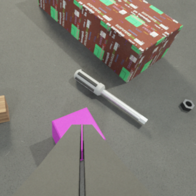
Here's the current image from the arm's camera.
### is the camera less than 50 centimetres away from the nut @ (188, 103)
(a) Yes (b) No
a

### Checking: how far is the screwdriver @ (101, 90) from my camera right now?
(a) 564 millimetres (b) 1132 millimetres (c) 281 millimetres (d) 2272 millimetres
c

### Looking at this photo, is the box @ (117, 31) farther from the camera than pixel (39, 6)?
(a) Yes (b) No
b

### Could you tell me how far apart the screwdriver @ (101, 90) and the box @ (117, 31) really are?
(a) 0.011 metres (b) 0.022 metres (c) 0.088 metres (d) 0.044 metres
c

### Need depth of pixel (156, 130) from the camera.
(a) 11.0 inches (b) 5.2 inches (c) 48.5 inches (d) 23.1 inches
a

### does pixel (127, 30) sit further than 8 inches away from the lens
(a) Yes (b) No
a

